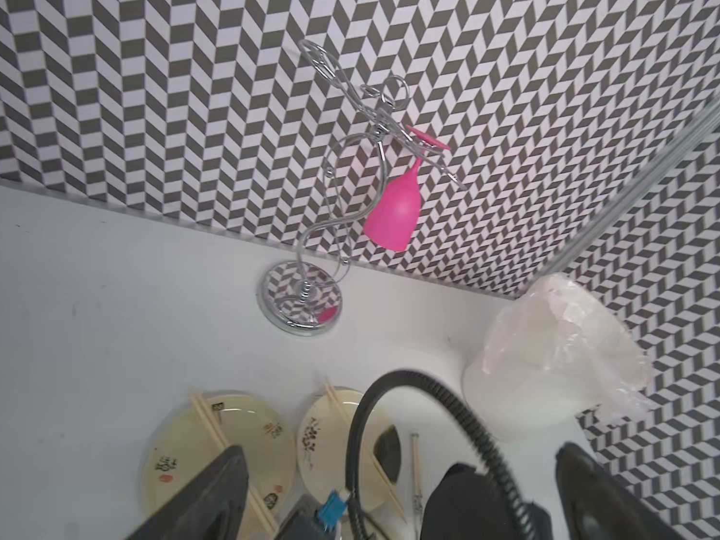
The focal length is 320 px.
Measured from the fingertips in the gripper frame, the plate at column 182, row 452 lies 232mm left, 247mm down and 178mm forward.
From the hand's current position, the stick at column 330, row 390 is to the left.
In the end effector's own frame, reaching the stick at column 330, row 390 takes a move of 85mm left, 284mm down and 301mm forward.
